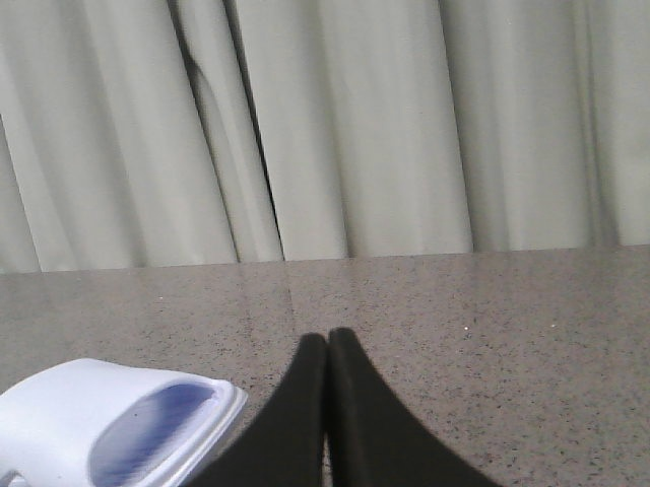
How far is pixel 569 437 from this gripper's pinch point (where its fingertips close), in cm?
25.8

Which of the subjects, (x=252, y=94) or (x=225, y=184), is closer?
(x=252, y=94)

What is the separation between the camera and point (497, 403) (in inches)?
13.71

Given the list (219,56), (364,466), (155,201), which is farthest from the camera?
(155,201)

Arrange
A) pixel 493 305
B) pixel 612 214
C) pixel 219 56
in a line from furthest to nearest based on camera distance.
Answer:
1. pixel 219 56
2. pixel 612 214
3. pixel 493 305

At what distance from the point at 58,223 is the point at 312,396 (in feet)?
2.735

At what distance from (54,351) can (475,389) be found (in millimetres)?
437

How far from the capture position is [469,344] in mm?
427

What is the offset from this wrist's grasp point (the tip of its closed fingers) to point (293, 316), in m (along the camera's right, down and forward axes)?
(-0.039, 0.058, 0.417)

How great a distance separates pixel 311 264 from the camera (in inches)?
27.12

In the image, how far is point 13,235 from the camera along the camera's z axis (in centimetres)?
84.5

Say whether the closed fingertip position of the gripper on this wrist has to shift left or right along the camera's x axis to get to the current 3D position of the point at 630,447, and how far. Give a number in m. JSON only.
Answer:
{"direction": "right", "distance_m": 0.175}

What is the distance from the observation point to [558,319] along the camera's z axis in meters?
0.447

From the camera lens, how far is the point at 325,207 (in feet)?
2.226

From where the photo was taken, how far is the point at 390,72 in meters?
0.618

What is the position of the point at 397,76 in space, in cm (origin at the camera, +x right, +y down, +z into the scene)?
(8.4, -19.2, 61.0)

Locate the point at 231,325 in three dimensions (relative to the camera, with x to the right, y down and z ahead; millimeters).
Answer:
(-105, 99, 535)

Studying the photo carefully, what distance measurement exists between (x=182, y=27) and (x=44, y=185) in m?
0.329

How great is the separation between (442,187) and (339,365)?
555 millimetres

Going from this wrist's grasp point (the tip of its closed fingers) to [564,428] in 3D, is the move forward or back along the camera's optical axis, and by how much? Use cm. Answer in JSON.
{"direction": "forward", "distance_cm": 19.9}

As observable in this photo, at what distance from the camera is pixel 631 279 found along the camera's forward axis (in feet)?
1.645

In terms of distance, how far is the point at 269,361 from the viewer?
0.449 m

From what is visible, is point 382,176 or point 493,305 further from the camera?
point 382,176

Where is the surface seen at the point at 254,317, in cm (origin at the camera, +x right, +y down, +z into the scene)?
(-8.2, 9.2, 54.7)

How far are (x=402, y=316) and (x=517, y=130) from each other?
0.875ft

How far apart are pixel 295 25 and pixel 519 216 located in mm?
366

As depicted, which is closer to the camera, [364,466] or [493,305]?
[364,466]
